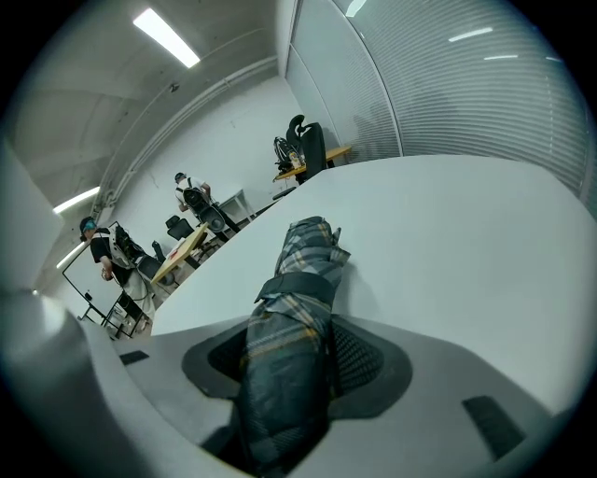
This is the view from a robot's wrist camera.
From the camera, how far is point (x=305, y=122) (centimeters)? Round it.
228 centimeters
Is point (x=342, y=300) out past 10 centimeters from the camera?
Yes
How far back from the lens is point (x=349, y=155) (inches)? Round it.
63 inches
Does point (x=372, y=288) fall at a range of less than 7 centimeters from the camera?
No
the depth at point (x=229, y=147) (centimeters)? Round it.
247 centimeters
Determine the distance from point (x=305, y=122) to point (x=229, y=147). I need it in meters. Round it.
1.64 meters
